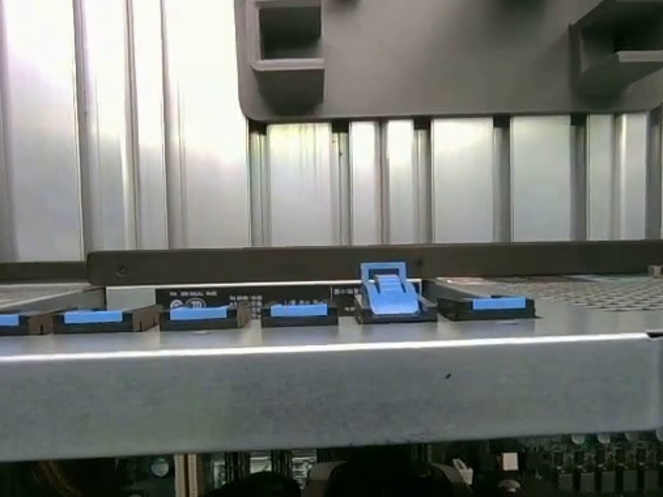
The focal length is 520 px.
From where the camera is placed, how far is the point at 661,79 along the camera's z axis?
25.3 centimetres

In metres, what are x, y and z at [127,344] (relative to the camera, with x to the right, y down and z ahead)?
(-0.035, 0.016, 0.088)

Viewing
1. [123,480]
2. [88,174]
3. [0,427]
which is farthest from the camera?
[88,174]

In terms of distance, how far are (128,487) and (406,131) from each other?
210mm

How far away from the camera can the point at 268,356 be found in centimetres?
8.2

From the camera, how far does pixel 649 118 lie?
25.7 centimetres

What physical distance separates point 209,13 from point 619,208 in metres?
0.222

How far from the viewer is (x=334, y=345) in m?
0.082

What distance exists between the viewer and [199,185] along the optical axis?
0.819 ft

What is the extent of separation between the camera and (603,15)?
227 millimetres

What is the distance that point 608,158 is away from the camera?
255 millimetres

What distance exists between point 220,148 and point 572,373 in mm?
203

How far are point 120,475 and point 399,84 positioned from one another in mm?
221

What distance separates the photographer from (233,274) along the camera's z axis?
237 millimetres

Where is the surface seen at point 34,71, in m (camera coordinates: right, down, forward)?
(-0.140, -0.083, 0.249)

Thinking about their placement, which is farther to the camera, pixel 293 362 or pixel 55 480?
pixel 55 480

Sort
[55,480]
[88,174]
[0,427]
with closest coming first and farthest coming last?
1. [0,427]
2. [55,480]
3. [88,174]

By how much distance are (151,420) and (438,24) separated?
0.755 ft

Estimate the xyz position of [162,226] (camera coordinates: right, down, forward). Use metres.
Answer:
(-0.080, -0.010, 0.248)

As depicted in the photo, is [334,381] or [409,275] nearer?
[334,381]

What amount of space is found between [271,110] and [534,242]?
0.141m

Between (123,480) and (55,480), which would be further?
(123,480)

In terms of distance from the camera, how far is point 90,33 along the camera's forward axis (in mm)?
250
